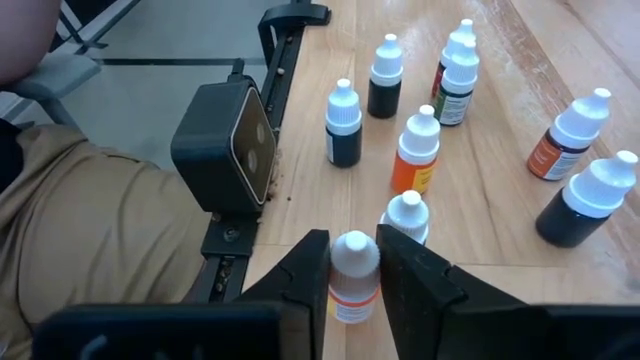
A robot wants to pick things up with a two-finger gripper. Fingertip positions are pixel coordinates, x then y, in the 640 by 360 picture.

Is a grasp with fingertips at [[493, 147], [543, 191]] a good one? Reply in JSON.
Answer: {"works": false, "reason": "misses"}

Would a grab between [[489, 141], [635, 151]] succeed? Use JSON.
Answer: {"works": true}

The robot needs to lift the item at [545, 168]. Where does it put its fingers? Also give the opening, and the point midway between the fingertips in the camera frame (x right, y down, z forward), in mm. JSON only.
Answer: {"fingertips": [[548, 124], [574, 176]], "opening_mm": 35, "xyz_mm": [116, -16, 156]}

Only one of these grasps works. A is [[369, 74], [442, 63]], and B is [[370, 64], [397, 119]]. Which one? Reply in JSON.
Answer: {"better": "B", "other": "slips"}

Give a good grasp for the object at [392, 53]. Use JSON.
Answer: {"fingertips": [[344, 93], [421, 81]]}

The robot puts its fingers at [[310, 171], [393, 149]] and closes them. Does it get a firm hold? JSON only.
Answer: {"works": false, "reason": "slips"}

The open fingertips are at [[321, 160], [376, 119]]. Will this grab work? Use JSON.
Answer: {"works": true}

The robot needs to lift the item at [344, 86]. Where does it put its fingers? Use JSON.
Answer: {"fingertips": [[314, 140], [374, 135]]}

